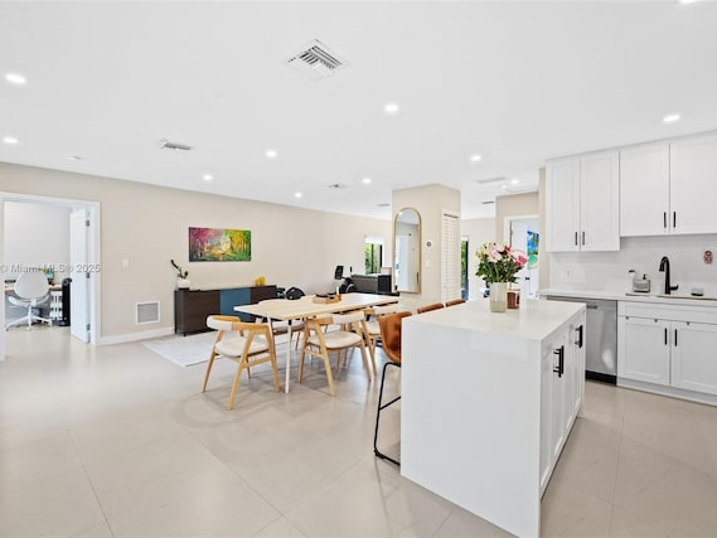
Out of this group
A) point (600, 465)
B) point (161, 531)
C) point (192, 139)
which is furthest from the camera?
point (192, 139)

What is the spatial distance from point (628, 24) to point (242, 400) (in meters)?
3.76

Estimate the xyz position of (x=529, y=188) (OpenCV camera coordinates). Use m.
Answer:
(2.93, -1.39, 6.09)

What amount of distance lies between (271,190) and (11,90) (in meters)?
3.96

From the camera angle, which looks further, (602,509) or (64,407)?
(64,407)

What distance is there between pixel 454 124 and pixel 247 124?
76.2 inches

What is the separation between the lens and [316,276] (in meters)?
8.74

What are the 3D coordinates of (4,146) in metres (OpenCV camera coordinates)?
(-3.91, -1.35, 3.60)

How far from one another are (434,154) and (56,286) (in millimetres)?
7627

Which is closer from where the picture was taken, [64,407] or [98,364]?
[64,407]

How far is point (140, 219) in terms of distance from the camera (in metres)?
5.46

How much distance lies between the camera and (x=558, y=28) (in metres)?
1.95

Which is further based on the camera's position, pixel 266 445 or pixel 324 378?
pixel 324 378

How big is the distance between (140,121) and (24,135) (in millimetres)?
1376

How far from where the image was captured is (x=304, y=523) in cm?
168

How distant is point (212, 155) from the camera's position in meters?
4.11

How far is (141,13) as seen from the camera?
5.69ft

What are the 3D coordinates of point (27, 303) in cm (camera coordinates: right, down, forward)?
(-644, 66, 635)

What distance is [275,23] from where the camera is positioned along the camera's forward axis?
1.86 m

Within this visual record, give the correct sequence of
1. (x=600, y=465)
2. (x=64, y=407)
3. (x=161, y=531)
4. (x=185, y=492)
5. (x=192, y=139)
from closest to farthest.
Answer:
1. (x=161, y=531)
2. (x=185, y=492)
3. (x=600, y=465)
4. (x=64, y=407)
5. (x=192, y=139)

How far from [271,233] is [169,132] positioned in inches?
167

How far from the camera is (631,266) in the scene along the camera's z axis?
13.4ft

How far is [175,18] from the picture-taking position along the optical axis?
5.84ft
